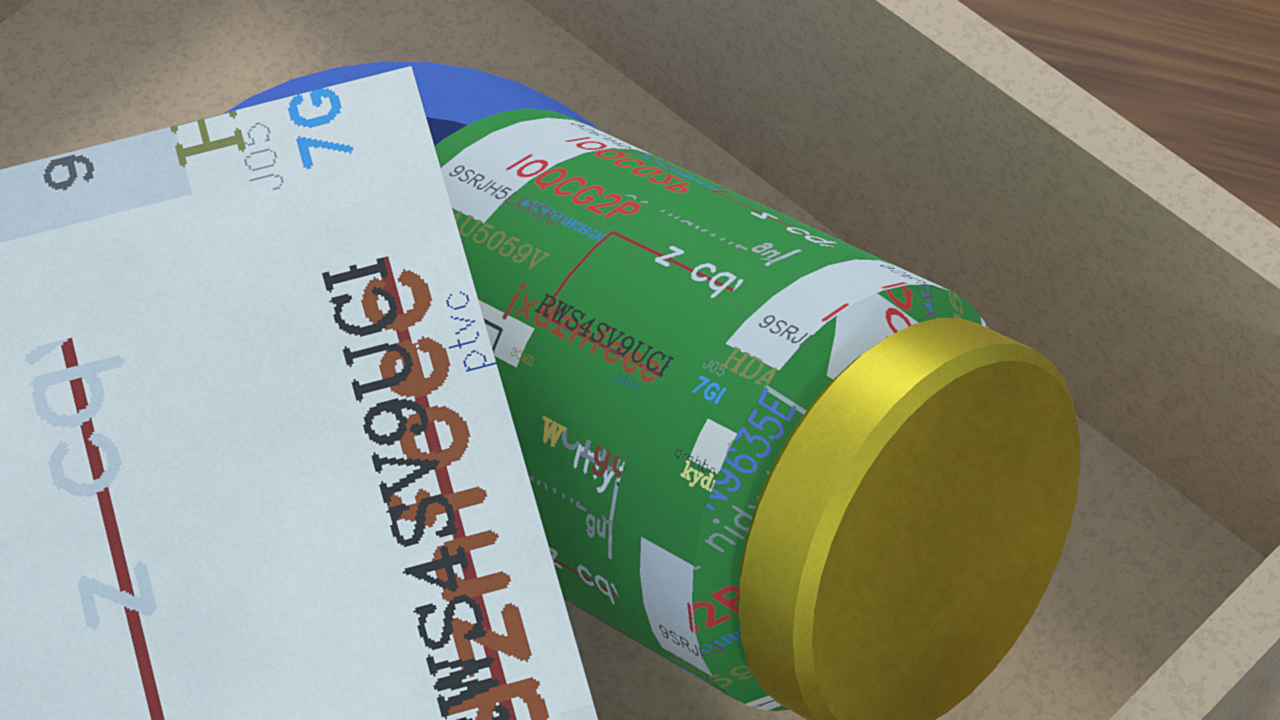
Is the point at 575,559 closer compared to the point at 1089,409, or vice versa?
the point at 575,559

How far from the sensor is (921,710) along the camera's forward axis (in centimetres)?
51.9

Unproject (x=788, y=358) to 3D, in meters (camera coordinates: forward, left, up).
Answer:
(0.495, -0.022, 0.000)

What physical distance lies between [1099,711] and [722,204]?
13.1 cm

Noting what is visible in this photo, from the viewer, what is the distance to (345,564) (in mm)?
495

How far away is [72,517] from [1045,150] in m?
0.19

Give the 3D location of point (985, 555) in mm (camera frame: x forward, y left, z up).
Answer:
(516, -54, -30)

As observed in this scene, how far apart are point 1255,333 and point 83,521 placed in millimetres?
208

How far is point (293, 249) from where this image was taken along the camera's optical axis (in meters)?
0.51

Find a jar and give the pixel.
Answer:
(759,429)

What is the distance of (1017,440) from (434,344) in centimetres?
9.0

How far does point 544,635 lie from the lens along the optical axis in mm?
492

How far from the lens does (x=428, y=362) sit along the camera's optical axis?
50.5cm

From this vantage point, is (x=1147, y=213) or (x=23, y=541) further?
(x=1147, y=213)

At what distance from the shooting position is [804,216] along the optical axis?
25.96 inches

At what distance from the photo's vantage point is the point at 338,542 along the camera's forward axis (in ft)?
1.63

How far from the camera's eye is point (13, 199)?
513 millimetres

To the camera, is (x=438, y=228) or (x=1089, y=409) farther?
(x=1089, y=409)
